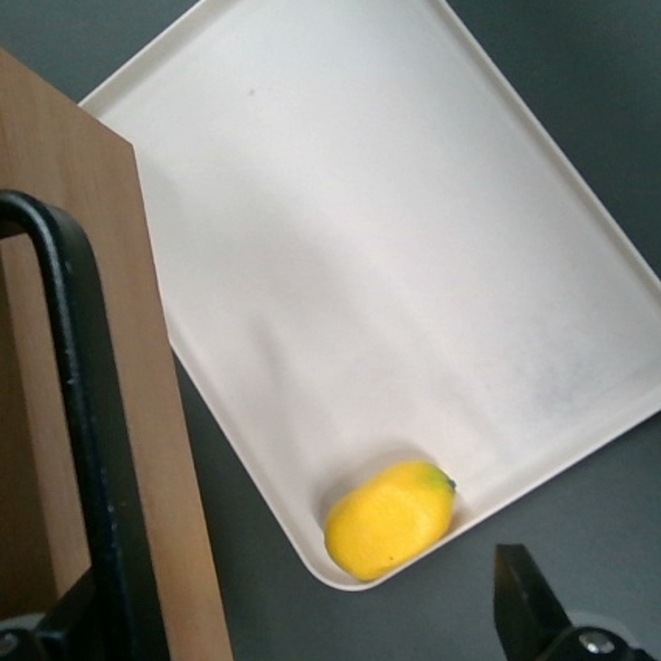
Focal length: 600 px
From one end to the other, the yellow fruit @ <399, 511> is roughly 8.2cm.
